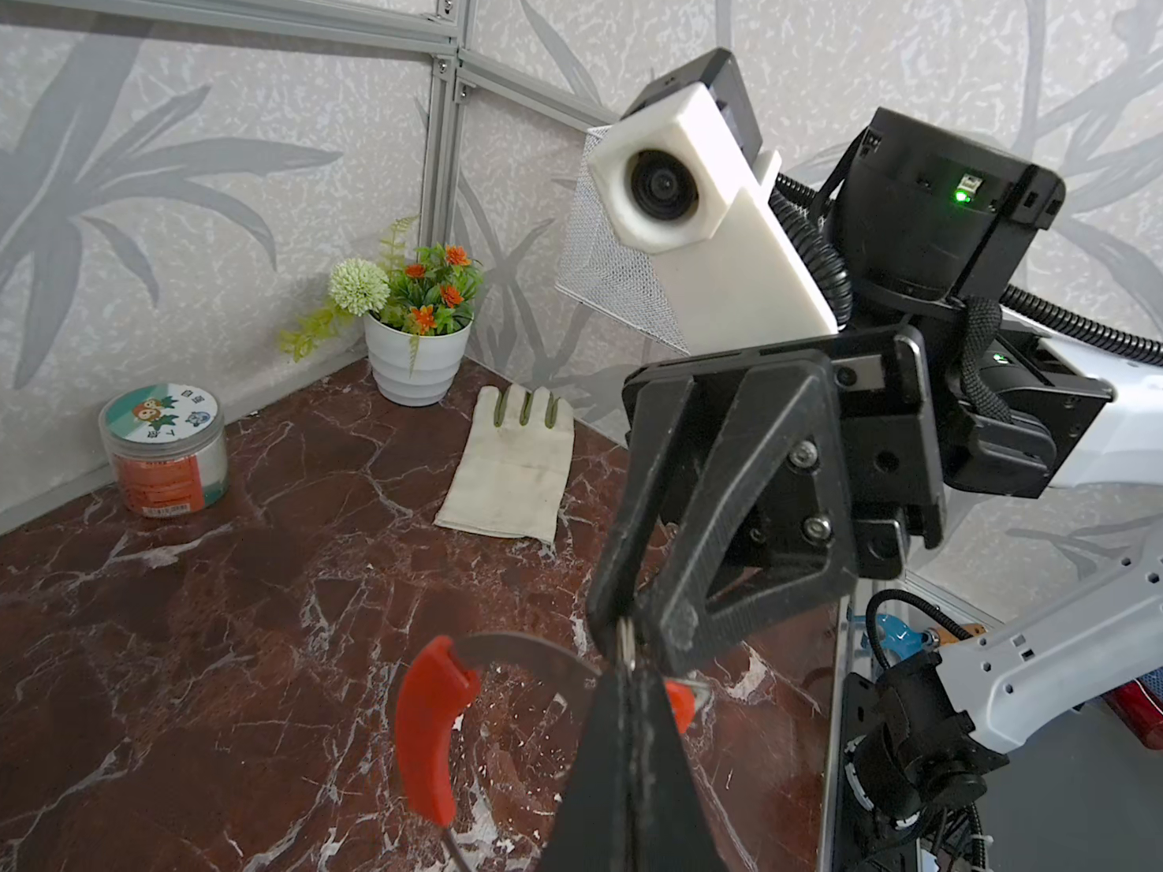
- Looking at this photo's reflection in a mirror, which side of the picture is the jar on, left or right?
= right
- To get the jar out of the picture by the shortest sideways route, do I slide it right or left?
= left
